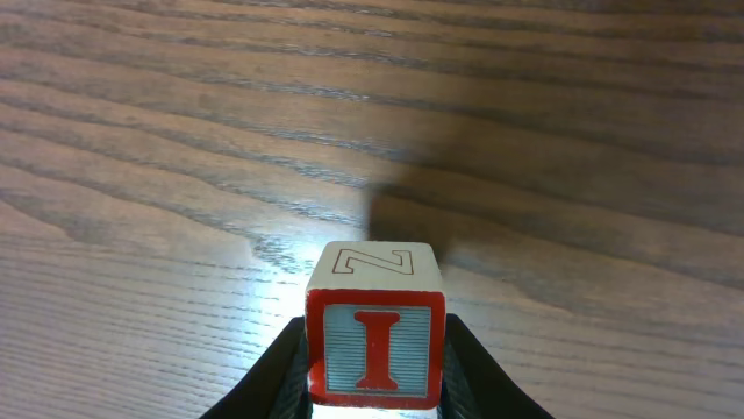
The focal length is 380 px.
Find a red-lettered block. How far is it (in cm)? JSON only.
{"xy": [376, 313], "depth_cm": 8.0}
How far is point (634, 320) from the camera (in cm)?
11.8
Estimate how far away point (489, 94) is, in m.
0.114
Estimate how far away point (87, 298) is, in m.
0.153
